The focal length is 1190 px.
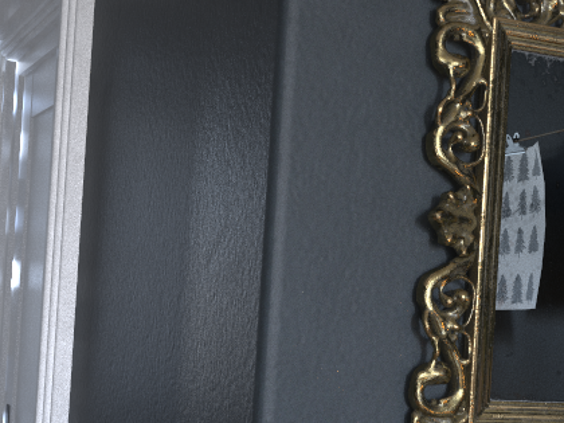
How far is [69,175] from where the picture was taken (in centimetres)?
265

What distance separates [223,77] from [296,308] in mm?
420

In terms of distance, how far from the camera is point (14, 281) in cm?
343

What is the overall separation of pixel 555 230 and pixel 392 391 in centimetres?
36

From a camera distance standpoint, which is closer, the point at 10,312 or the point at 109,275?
the point at 109,275

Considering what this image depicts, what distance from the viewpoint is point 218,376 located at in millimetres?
1774

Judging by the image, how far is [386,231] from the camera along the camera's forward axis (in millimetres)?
1707

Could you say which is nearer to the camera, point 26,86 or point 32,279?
point 32,279

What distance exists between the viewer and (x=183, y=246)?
1.98 m

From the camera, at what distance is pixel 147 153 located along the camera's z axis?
7.27 feet

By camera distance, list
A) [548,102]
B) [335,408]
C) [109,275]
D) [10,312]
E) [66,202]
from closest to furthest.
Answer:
1. [335,408]
2. [548,102]
3. [109,275]
4. [66,202]
5. [10,312]

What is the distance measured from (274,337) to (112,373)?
0.77 meters

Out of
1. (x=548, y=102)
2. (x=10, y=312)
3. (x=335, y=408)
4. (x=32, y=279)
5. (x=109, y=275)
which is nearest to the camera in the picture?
(x=335, y=408)

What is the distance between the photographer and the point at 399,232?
1716mm

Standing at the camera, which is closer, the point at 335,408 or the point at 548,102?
the point at 335,408

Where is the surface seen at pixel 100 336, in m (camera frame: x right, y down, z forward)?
(-0.37, 0.26, 2.42)

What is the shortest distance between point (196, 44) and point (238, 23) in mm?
190

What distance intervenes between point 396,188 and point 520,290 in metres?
0.25

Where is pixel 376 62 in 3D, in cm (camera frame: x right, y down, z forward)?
(13, -21, 171)

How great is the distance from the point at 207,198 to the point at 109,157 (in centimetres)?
63

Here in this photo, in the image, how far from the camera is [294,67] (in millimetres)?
1663

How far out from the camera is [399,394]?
170 centimetres

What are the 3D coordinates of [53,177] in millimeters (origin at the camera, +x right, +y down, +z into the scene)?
(-508, -73, 2662)
